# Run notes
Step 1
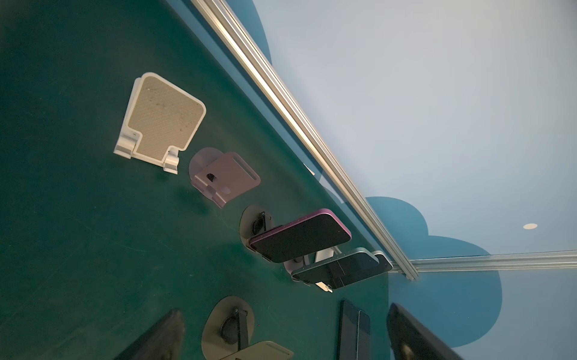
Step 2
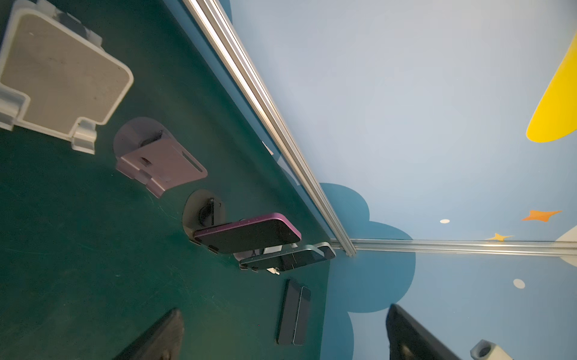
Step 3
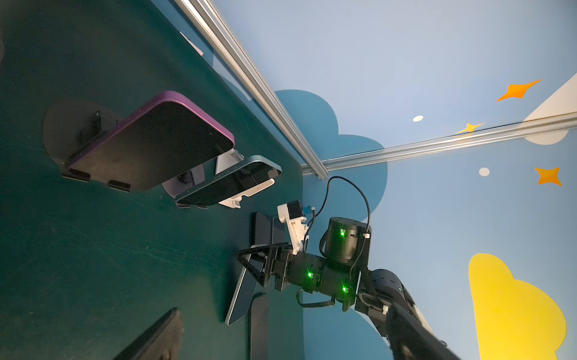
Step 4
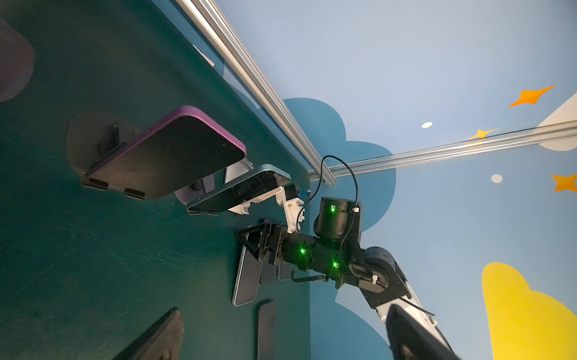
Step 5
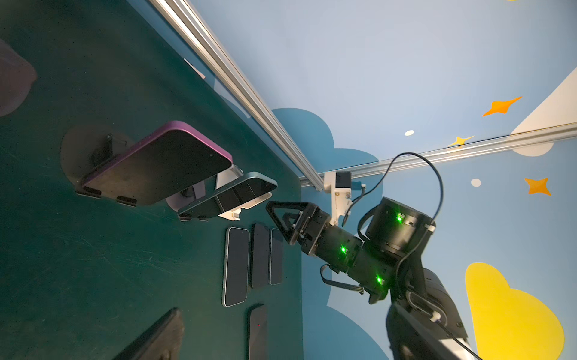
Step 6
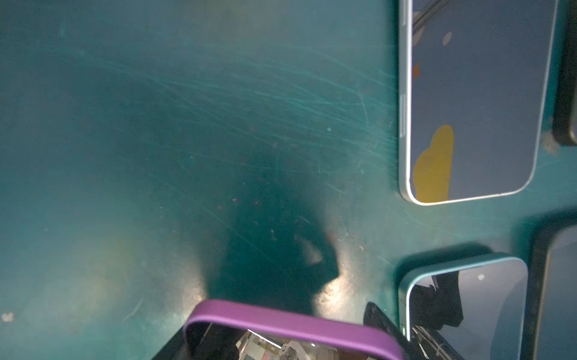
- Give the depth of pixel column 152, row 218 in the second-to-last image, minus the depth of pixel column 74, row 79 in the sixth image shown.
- 0.201 m.
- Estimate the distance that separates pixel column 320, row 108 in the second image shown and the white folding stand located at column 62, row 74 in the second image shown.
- Approximately 0.357 m.
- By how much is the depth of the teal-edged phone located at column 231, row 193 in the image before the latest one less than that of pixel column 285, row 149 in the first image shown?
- 0.216 m.
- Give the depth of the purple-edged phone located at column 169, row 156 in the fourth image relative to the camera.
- Approximately 0.174 m.
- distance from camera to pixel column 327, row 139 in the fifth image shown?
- Approximately 0.630 m.
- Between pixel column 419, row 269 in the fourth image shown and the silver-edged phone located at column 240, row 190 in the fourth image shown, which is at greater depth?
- Pixel column 419, row 269 in the fourth image shown.
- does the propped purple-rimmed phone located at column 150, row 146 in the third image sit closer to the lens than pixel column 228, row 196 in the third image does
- Yes.
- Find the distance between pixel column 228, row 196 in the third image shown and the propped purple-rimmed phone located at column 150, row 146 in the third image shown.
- Approximately 0.148 m.
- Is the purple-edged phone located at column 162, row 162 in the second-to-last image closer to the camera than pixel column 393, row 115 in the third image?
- Yes.
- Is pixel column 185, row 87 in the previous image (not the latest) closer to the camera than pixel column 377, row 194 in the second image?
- Yes.
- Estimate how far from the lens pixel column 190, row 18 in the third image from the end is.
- Approximately 0.274 m.
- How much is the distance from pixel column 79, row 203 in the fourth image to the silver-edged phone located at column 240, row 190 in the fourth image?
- Approximately 0.164 m.
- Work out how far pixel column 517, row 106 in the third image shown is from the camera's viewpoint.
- Approximately 0.511 m.
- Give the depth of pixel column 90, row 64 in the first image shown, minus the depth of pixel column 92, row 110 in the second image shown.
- 0.059 m.
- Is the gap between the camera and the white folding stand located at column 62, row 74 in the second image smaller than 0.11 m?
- No.
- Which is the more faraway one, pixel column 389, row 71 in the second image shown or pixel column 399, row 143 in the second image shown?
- Pixel column 399, row 143 in the second image shown.
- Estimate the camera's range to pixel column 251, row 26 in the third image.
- Approximately 0.343 m.
